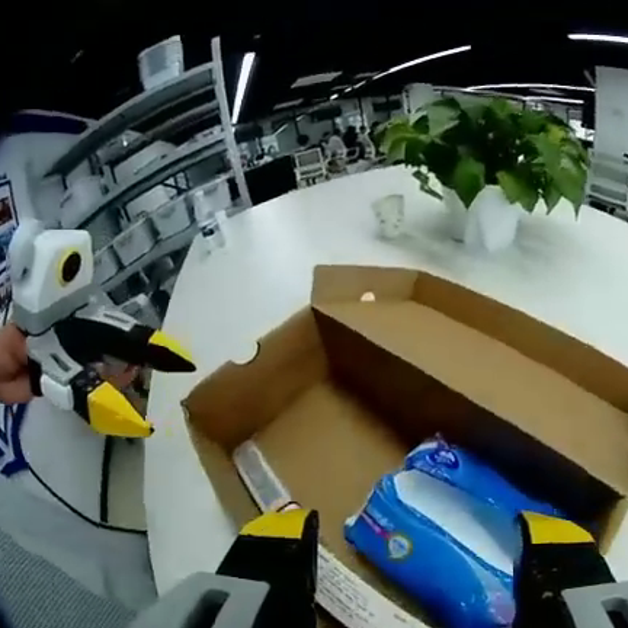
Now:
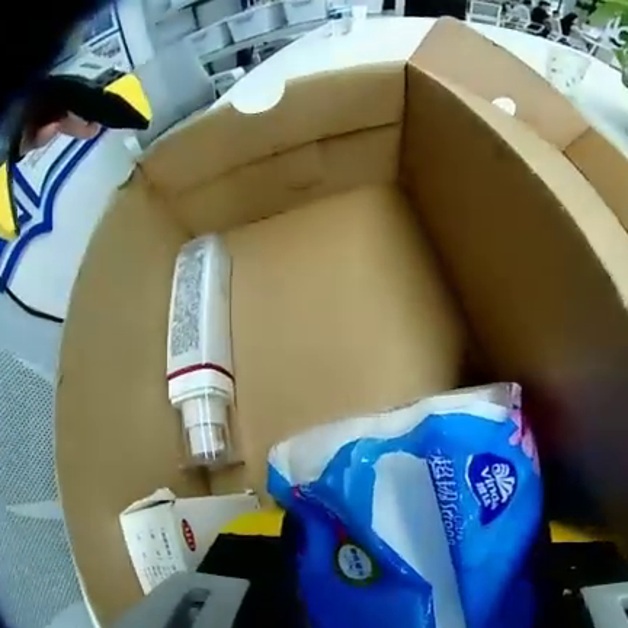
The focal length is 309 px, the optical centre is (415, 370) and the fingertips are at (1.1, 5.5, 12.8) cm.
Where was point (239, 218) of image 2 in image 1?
[252, 428]
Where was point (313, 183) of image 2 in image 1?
[289, 393]
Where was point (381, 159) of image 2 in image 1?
[319, 366]
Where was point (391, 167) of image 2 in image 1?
[326, 369]
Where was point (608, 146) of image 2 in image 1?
[433, 278]
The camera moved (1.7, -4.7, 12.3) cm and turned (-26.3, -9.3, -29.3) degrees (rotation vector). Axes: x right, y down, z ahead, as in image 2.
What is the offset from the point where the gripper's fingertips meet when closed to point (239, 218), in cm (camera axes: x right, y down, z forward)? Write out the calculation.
Same point in image 1: (252, 428)
Lens distortion: too large to triangulate
Estimated depth ≈ 15.3 cm
Right of the camera ≈ -11.1 cm
Down from the camera ≈ -9.6 cm
From the fingertips = (right, down, depth) − fingertips = (-11.1, -9.6, 15.3) − (1.1, 5.5, 12.8) = (-12.2, -15.1, 2.5) cm
Would closing now pinch that exact spot? no
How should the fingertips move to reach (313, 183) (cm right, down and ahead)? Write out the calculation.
Same point in image 1: (289, 393)
Lens distortion: too large to triangulate
Estimated depth ≈ 15.3 cm
Right of the camera ≈ -6.1 cm
Down from the camera ≈ -11.3 cm
From the fingertips = (right, down, depth) − fingertips = (-6.1, -11.3, 15.3) − (1.1, 5.5, 12.8) = (-7.2, -16.8, 2.5) cm
Would closing now pinch that exact spot? no
